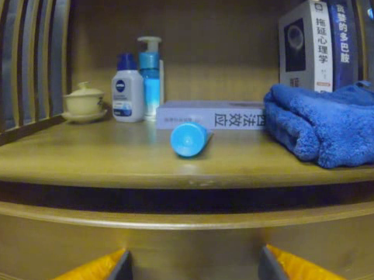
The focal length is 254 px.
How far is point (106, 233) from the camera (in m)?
0.137
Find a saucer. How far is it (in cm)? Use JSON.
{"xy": [84, 119], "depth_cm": 42.8}
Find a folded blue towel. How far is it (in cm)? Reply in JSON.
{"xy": [350, 124], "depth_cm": 18.8}
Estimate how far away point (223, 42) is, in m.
0.481
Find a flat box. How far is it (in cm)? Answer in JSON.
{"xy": [212, 114], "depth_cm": 36.6}
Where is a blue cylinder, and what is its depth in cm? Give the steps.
Position in the image: (189, 139)
Edge pixels: (170, 140), (208, 140)
Span in pixels = 208 - 170 = 38 px
Physical span ≈ 3.4 cm
Depth = focal length × physical span / span in pixels = 254 × 3.4 / 38 = 22.7 cm
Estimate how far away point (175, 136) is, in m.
0.225
